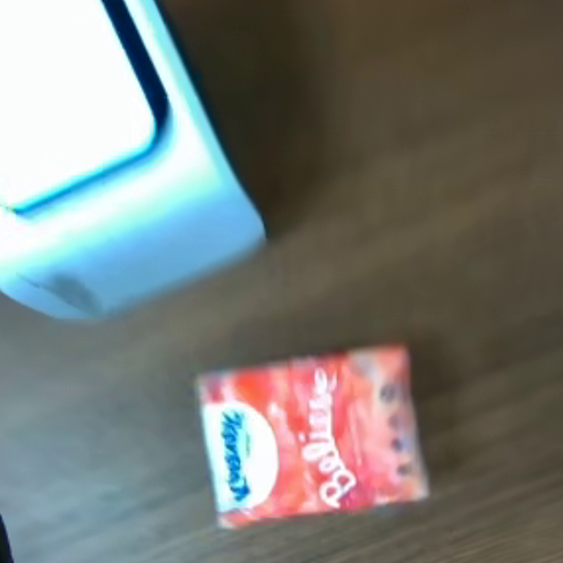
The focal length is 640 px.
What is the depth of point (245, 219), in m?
0.22
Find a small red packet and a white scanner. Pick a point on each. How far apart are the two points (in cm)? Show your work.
Small red packet: at (313, 434), depth ~ 21.1 cm
White scanner: at (40, 123), depth ~ 19.5 cm
Gap in the image plane ~ 12.9 cm
Depth gap = 21.1 - 19.5 = 1.6 cm
Total distance = sqrt(gap in the image plane**2 + depth gap**2) = sqrt(12.9**2 + 1.6**2) = 13.0 cm
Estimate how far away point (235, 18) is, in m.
0.27
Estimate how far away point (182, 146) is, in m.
0.20
